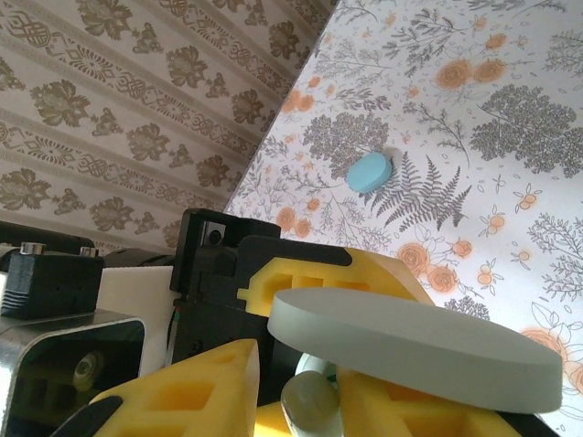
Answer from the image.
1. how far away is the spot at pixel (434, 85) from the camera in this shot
18.0 inches
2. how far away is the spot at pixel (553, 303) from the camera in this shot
12.6 inches
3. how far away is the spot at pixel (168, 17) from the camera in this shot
21.3 inches
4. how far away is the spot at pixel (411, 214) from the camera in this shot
17.0 inches
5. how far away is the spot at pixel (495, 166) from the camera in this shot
15.1 inches
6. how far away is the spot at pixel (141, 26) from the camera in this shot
20.7 inches
